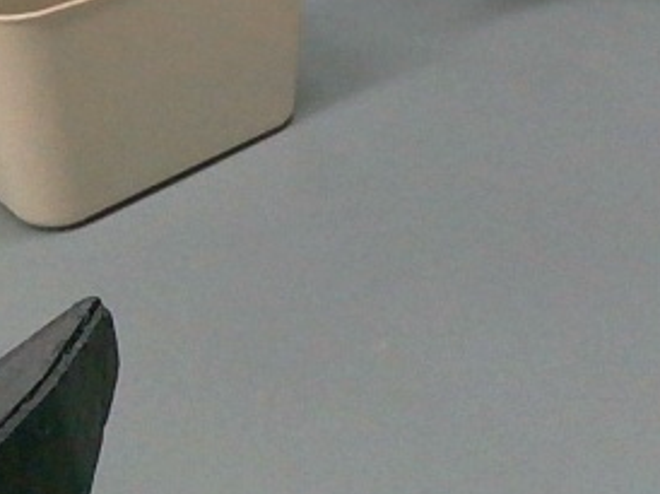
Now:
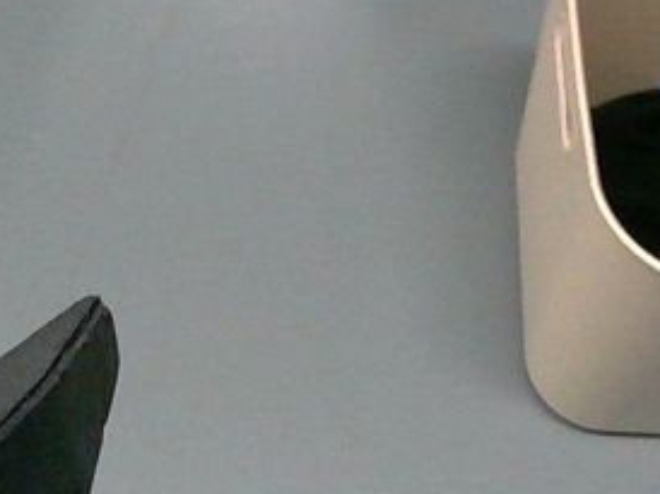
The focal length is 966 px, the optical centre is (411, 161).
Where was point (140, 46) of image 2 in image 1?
hidden
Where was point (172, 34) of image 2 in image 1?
hidden
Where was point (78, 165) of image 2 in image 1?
out of view
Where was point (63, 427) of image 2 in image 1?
on the gripper
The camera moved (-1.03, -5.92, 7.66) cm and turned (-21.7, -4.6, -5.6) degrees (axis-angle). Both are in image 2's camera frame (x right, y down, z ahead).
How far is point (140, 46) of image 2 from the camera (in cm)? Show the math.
In image 1: hidden, so can't triangulate
Depth by eye: about 70.7 cm
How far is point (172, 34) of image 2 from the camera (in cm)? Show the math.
In image 1: hidden, so can't triangulate
Depth by eye: about 71.6 cm
